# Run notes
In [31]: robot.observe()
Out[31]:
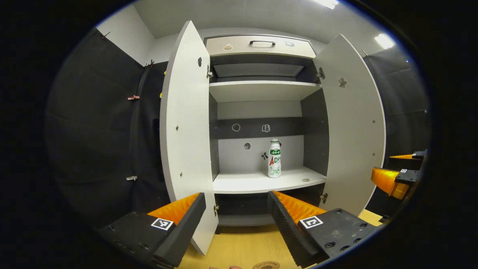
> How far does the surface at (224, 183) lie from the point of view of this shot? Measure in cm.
50.4 centimeters, roughly.
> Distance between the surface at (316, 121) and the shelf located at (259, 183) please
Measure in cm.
~42.2 centimeters
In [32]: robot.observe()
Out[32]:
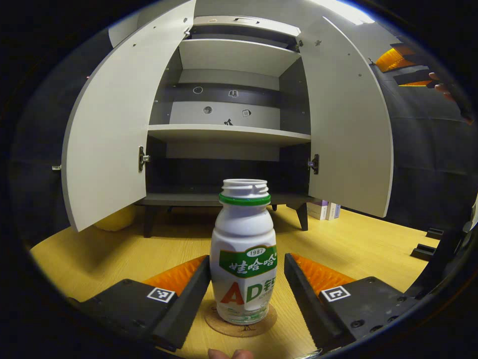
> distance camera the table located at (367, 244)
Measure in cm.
The table located at (367, 244) sits about 32.3 centimeters away.
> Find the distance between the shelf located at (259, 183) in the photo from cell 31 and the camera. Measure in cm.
It's 49.8 centimeters away.
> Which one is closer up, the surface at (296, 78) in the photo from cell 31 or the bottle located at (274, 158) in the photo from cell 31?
Closer: the bottle located at (274, 158) in the photo from cell 31
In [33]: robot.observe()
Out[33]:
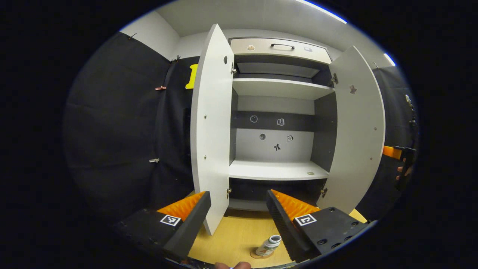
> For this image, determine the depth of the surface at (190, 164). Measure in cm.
Maybe 100.0 centimeters.
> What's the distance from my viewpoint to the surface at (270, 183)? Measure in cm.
71.1 centimeters or so.
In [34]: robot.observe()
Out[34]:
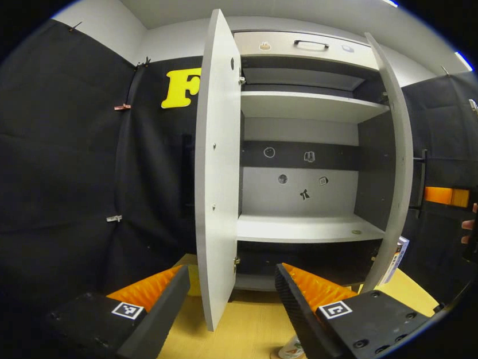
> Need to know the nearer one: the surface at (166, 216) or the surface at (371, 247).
It looks like the surface at (371, 247) is nearer.
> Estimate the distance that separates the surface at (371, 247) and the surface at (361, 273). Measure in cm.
It's about 11.9 centimeters.
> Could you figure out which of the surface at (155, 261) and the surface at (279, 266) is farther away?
That's the surface at (155, 261).
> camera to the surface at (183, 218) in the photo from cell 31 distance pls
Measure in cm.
Somewhere near 8.2 centimeters.
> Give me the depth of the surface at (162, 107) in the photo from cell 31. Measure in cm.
That's 18.8 centimeters.
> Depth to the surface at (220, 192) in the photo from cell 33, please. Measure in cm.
Its depth is about 37.3 centimeters.
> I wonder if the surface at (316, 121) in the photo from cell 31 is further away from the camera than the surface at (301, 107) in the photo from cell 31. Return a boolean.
False
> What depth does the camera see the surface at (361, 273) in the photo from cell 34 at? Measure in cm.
47.5 centimeters.
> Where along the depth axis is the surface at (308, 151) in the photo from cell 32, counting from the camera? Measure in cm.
46.4 centimeters, roughly.
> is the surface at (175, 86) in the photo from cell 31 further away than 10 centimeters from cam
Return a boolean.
True
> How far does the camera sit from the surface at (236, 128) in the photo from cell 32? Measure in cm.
It's 39.0 centimeters away.
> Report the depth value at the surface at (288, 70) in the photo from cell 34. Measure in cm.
Around 54.1 centimeters.
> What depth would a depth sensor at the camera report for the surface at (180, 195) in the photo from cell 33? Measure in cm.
Around 102.7 centimeters.
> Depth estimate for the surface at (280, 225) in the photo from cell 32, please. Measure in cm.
That's 52.9 centimeters.
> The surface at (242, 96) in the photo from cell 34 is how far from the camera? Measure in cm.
I'd say 49.6 centimeters.
